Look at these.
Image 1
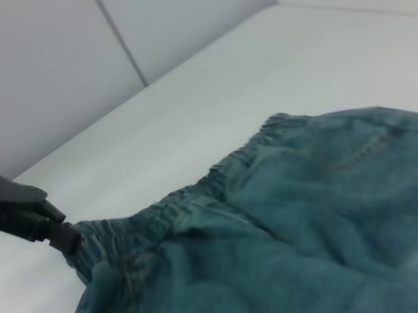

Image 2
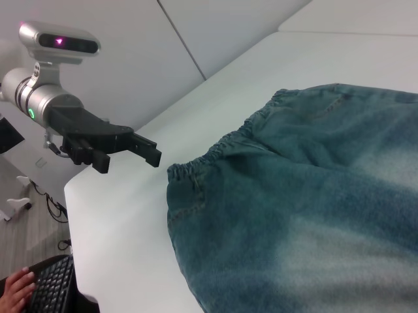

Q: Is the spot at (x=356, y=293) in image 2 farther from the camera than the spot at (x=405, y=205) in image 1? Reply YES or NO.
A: NO
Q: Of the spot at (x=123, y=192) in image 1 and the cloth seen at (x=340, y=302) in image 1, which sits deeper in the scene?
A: spot at (x=123, y=192) in image 1
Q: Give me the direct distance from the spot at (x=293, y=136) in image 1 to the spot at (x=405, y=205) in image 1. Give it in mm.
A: 136
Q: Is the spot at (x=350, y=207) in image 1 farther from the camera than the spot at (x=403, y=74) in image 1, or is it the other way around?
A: spot at (x=403, y=74) in image 1
